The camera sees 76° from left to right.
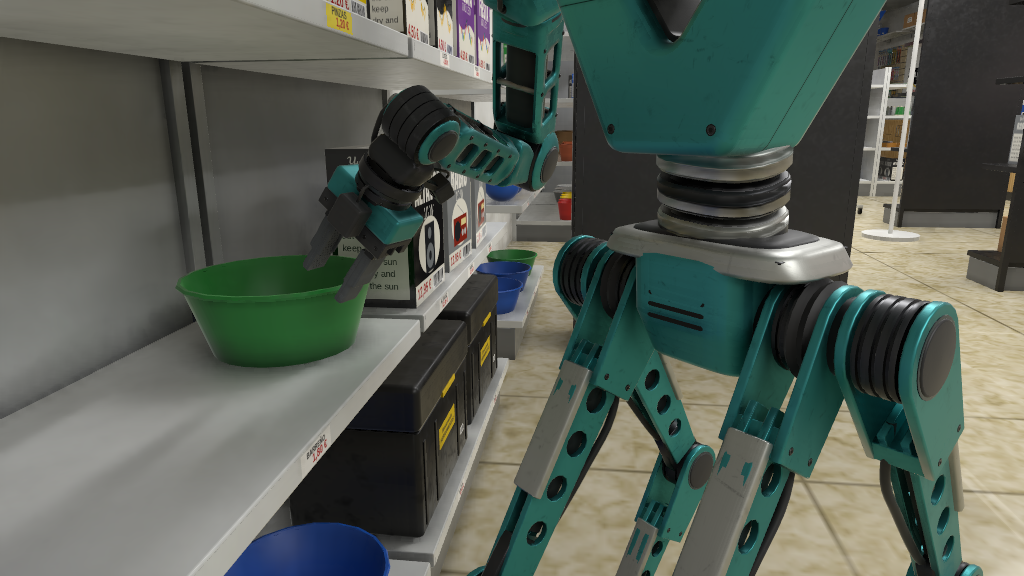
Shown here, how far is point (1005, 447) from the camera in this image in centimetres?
185.6

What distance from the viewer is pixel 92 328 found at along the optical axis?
84.5 cm

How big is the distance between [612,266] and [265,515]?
15.96 inches

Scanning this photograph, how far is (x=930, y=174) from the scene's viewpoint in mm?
5432

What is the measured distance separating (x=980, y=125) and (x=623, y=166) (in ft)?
14.75

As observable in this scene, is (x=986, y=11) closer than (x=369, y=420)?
No

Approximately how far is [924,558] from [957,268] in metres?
4.13

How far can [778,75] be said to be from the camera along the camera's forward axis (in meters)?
0.47

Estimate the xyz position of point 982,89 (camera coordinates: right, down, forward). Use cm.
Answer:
(373.0, -157.4, 523.0)

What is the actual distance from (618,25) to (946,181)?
19.771 ft

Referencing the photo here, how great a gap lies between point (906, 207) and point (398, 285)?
223.53 inches

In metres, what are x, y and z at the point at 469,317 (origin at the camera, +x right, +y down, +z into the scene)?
(-0.102, 0.071, 1.581)

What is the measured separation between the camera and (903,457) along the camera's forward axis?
54.9 cm

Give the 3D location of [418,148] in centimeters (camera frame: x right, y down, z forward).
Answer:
(-9.0, -13.4, 63.2)

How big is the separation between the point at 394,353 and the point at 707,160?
520 mm

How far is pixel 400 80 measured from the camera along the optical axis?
4.862ft

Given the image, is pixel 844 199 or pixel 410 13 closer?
pixel 410 13

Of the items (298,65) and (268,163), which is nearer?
(298,65)

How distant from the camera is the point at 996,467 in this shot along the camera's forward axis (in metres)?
1.75

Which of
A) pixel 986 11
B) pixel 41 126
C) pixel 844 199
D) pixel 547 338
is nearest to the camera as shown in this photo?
pixel 41 126

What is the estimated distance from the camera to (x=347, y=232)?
26.35 inches

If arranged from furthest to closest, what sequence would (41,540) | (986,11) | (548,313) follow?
1. (986,11)
2. (548,313)
3. (41,540)

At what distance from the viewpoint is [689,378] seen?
2.37 meters
